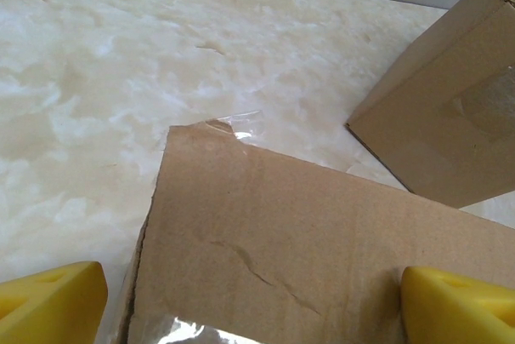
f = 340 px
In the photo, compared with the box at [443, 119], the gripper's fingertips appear lower.
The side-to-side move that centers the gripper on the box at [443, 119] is 15.9 centimeters to the right.
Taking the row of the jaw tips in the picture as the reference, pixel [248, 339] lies below it.
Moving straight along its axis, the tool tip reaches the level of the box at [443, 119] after 19.4 centimeters.
